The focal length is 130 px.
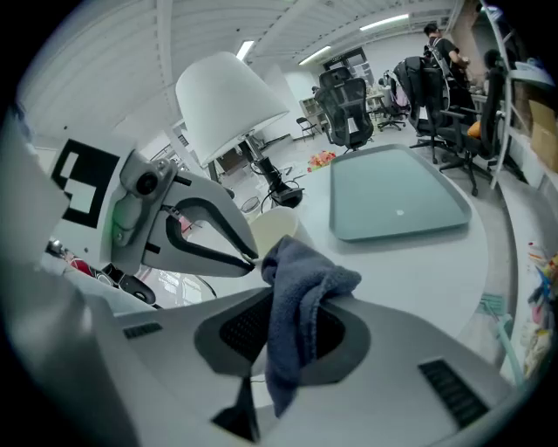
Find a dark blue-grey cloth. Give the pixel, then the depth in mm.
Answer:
(301, 292), 77 mm

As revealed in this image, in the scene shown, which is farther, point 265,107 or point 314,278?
point 265,107

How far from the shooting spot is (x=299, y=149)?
129.55 inches

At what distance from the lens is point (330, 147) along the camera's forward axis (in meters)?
2.470

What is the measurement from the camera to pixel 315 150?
2.709 metres

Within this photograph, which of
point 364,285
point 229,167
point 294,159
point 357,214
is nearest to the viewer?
point 364,285

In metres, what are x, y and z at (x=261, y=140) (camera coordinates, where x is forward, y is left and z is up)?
(4.575, 0.825, 3.130)

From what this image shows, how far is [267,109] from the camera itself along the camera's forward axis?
0.165 meters

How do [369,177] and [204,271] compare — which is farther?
[369,177]

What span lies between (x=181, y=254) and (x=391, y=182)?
354mm

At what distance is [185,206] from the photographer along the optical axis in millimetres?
97

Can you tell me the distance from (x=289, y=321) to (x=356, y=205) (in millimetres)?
230

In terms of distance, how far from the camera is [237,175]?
3.796 metres

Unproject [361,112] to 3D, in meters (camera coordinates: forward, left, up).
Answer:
(0.995, -0.798, 1.127)

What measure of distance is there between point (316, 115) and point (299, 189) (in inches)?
175.54

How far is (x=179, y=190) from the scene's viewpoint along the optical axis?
0.092 m

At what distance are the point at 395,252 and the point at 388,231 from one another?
0.037 metres

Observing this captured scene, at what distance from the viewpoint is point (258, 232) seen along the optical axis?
0.589ft

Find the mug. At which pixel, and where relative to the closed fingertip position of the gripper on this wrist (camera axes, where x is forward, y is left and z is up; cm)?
(275, 230), offset (6.9, 0.4, 4.3)
